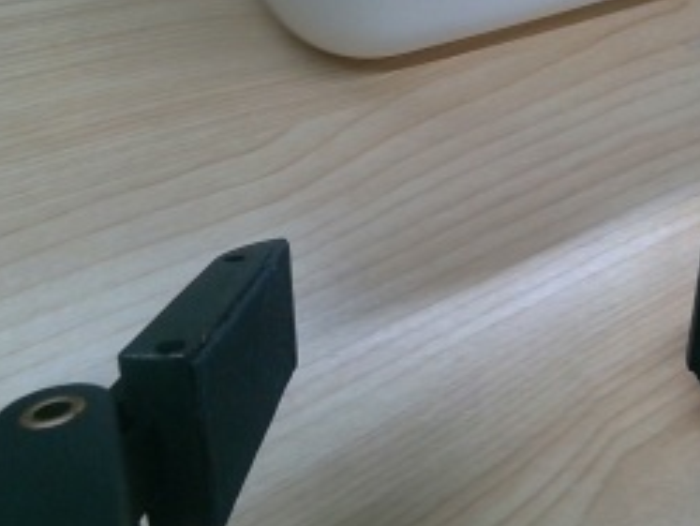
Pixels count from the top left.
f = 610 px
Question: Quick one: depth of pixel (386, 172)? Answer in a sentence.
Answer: The range from the camera to pixel (386, 172) is 0.173 m.

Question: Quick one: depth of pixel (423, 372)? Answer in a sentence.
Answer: The range from the camera to pixel (423, 372) is 0.145 m.

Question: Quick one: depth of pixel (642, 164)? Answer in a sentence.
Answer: The range from the camera to pixel (642, 164) is 0.173 m.

